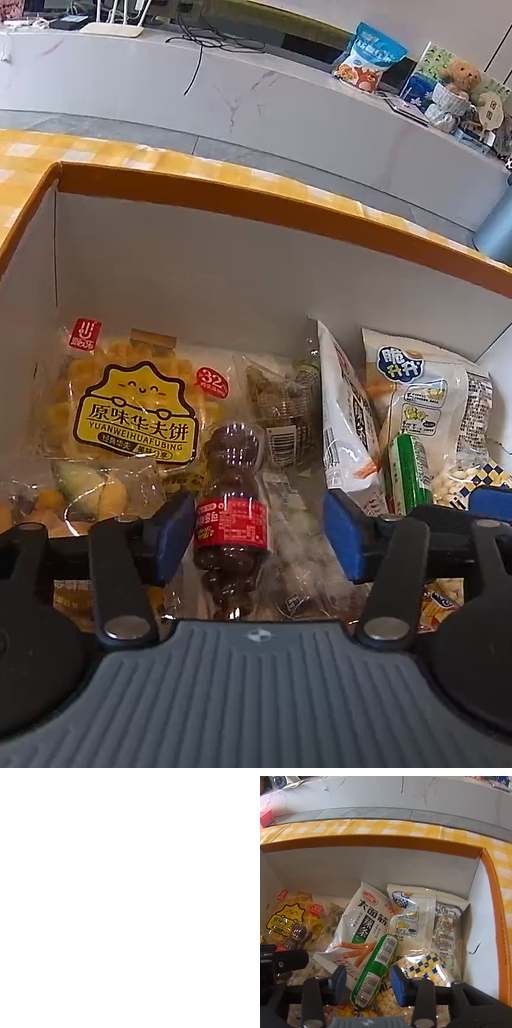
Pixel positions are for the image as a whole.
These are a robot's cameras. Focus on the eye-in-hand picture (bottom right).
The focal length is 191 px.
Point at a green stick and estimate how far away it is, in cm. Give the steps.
Location: (373, 972)
Opposite edges: (365, 966), (383, 976)
Apparent size = √((383 - 365)² + (976 - 966)²) = 21 px
Actual size ≈ 2.0 cm
Distance = focal length × actual size / apparent size = 191 × 2.0 / 21 = 18.2 cm
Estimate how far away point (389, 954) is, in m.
0.185
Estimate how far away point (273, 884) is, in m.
0.270
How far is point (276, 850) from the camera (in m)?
0.226
